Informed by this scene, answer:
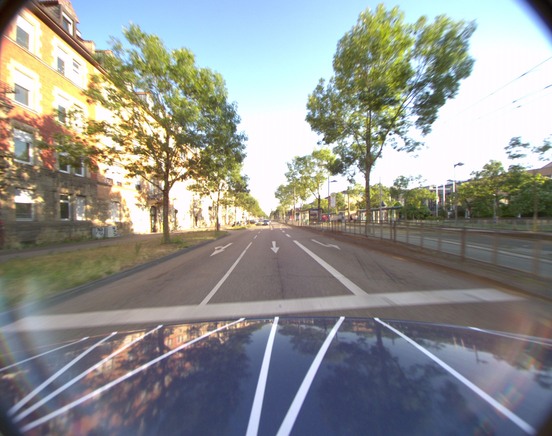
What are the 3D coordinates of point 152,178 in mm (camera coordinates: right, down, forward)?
(-15905, -5299, 24678)

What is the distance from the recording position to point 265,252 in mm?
10054

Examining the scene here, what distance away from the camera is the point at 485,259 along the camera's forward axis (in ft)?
20.2

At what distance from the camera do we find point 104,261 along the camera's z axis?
767 cm

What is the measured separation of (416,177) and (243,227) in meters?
25.6

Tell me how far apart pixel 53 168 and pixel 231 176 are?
1304 cm

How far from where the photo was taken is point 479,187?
1007 inches

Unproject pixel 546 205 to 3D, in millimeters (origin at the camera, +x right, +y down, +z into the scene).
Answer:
(38501, -2019, 27706)

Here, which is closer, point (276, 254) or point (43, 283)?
point (43, 283)

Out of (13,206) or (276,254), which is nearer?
(276,254)

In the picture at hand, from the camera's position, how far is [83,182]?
50.3 ft

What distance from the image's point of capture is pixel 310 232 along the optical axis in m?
21.7

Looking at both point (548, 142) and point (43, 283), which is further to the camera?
point (548, 142)

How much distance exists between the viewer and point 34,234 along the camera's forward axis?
12.1 m

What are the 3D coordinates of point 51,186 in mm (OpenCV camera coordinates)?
(-15248, -2278, 13079)

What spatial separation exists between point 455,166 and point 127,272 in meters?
25.4

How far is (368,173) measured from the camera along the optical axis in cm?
1181

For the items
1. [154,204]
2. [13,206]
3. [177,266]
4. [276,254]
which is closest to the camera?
[177,266]

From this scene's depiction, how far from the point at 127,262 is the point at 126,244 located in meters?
7.21

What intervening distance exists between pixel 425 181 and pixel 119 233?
109 feet

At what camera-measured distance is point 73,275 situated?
220 inches

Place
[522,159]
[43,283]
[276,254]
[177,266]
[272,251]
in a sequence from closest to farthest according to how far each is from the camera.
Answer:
[43,283], [177,266], [276,254], [272,251], [522,159]

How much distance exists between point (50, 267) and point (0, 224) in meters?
7.49
